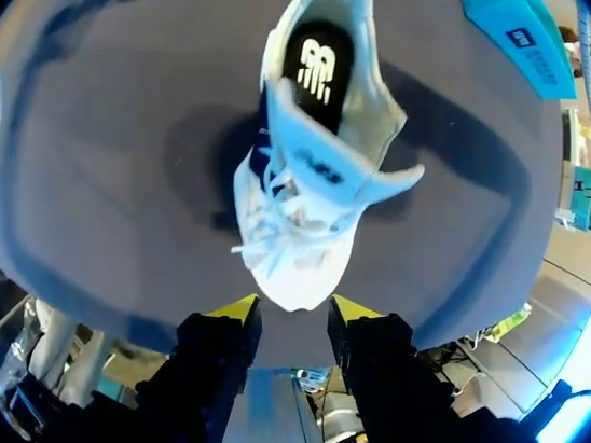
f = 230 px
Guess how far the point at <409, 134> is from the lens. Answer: The camera is 22.9 centimetres from the point at <409, 134>.
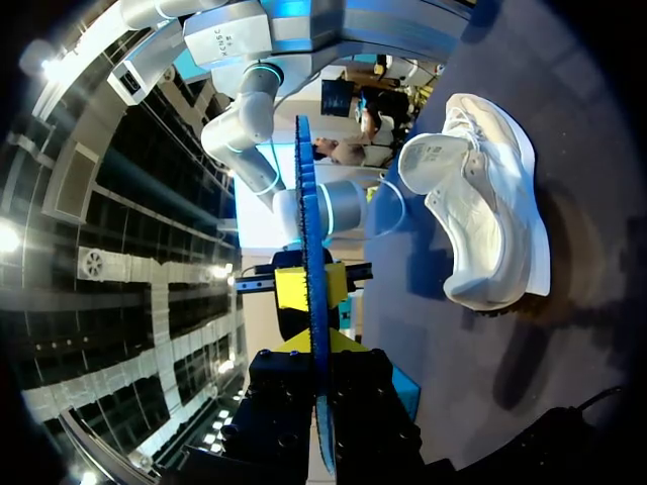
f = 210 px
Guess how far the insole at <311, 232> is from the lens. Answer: The camera is 8.1 centimetres from the insole at <311, 232>.
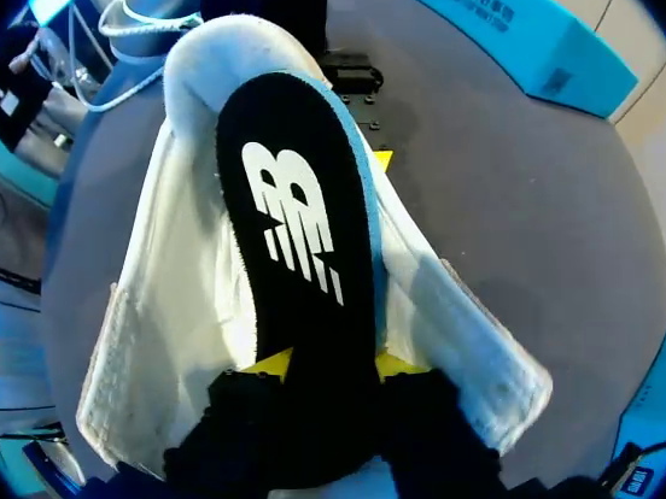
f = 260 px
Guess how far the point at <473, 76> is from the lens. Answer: The camera is 20.3 centimetres from the point at <473, 76>.
